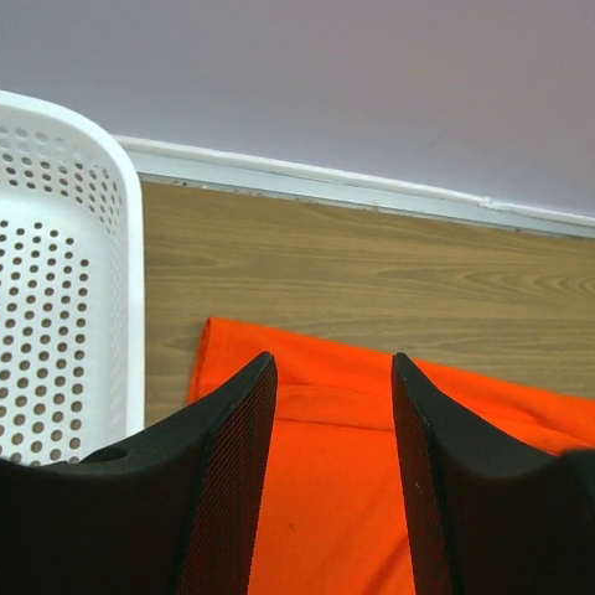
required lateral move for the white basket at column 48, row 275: left
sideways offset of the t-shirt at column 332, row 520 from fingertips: left by 8 millimetres
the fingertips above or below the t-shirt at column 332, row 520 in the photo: above
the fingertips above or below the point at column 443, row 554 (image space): above
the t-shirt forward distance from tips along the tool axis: 19 millimetres
